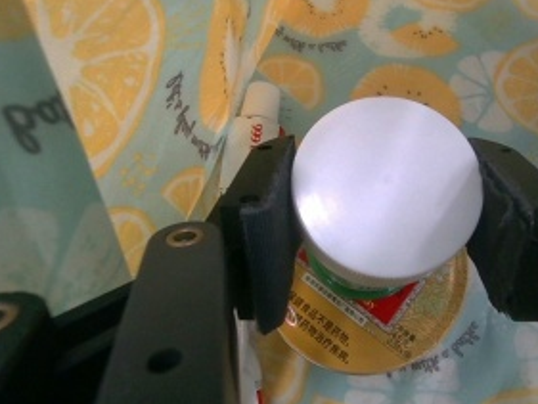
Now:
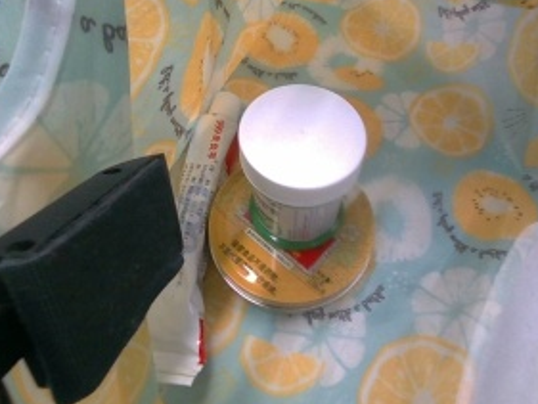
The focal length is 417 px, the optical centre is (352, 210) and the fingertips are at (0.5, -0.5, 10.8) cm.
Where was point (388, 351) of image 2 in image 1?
out of view
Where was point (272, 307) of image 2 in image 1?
[345, 372]
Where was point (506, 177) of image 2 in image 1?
out of view
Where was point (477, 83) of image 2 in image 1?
out of view
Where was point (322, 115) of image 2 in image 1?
[406, 144]
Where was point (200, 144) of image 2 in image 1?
[235, 156]
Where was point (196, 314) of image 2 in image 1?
[252, 387]
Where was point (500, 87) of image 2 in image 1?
out of view
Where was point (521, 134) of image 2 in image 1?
out of view
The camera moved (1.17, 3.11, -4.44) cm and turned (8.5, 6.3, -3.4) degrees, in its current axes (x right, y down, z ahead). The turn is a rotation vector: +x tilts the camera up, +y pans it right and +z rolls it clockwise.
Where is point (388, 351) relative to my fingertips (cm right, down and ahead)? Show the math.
Match in image 1: out of view, so can't triangulate
Depth by eye ≈ 18.0 cm
Right of the camera = (x − centre x) × depth / focal length = (388 − 352) × 18.0 / 417 = 1.6 cm
Down from the camera = (y − centre y) × depth / focal length = (351 − 210) × 18.0 / 417 = 6.1 cm
From the fingertips = (right, down, depth) − fingertips = (1.6, 6.1, 18.0) − (0.5, -0.5, 10.8) = (1.1, 6.6, 7.2) cm
If I closed now, would that point be between the fingertips? no
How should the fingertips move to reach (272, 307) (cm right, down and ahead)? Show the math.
Match in image 1: (345, 372)
Lens distortion: small
Corrected for the turn = (345, 372) rotated by (-8.5, -6.3, 3.4) degrees = (284, 448)
Disparity in y = 448 − 307 = 141 px
Pixels from centre = 448 − 210 = 238 px
Depth = (focal length × move down − pixels from centre × move ahead) / disparity = (417 × 3.11 − 238 × (-4.44)) / 141 = (1296.87 − (-1056.72)) / 141 = 2353.59 / 141 = 16.7 cm
Right of the camera = (x − centre x) × depth / focal length = (272 − 352) × 16.7 / 417 = -3.2 cm
Down from the camera = (y − centre y) × depth / focal length = (307 − 210) × 16.7 / 417 = 3.9 cm
From the fingertips = (right, down, depth) − fingertips = (-3.2, 3.9, 16.7) − (0.5, -0.5, 10.8) = (-3.7, 4.4, 5.9) cm
If I closed now, would that point be between the fingertips? no
